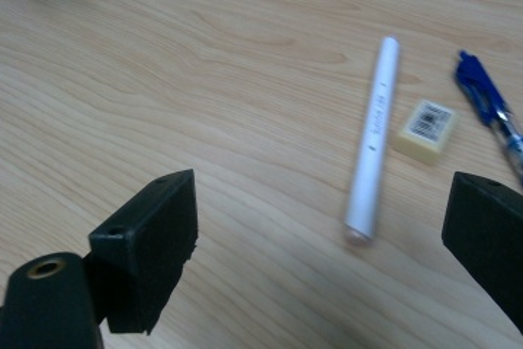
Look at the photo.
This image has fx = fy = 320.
### In this picture, how far from the camera is the blue pen @ 512,144? Round it.
16 cm

### How far from the camera would you say the small pale eraser @ 424,130 is? Round it.
16 cm

### Judging from the image, how far is the blue pen @ 512,144 from the white pen @ 372,170? Round it.
7 cm

